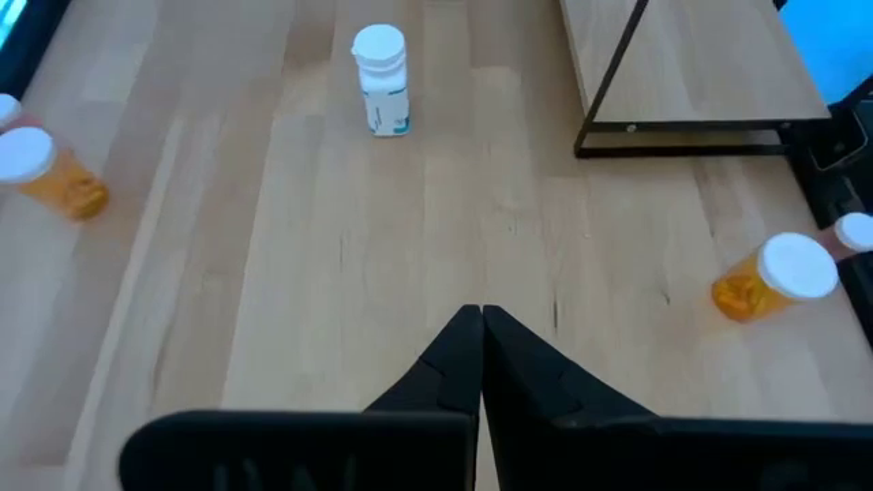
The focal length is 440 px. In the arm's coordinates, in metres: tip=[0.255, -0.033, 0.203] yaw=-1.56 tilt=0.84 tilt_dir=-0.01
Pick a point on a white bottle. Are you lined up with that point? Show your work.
White bottle: pixel (379, 42)
Where the gripper would land if it went straight down: (450, 427)
Gap right in the image ≈ -0.056 m
Gap up in the image ≈ 0.263 m
Image right, in the arm's axes = (cos(yaw), sin(yaw)) = (cos(-1.56), sin(-1.56)) = (0.011, -1.000)
Image up, in the arm's axes = (-sin(yaw), cos(yaw)) = (1.000, 0.011)
Move = gap right × image right + gap up × image up = -0.056 × (0.011, -1.000) + 0.263 × (1.000, 0.011) = (0.262, 0.059) m
Goal = tip + move = (0.255, -0.033) + (0.262, 0.059) = (0.517, 0.026) m
Length of the move = √(0.262² + 0.059²) = 0.269 m
Lined up (within 0.02 m)? 0.269 ≥ 0.02, so no
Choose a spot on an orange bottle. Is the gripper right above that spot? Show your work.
Orange bottle: pixel (41, 168)
Where the gripper would land if it went straight down: (450, 427)
Gap right in the image ≈ -0.291 m
Gap up in the image ≈ 0.161 m
Image right, in the arm's axes = (cos(yaw), sin(yaw)) = (cos(-1.56), sin(-1.56)) = (0.011, -1.000)
Image up, in the arm's axes = (-sin(yaw), cos(yaw)) = (1.000, 0.011)
Move = gap right × image right + gap up × image up = -0.291 × (0.011, -1.000) + 0.161 × (1.000, 0.011) = (0.158, 0.293) m
Goal = tip + move = (0.255, -0.033) + (0.158, 0.293) = (0.413, 0.260) m
Length of the move = √(0.158² + 0.293²) = 0.333 m
Lined up (within 0.02 m)? 0.333 ≥ 0.02, so no
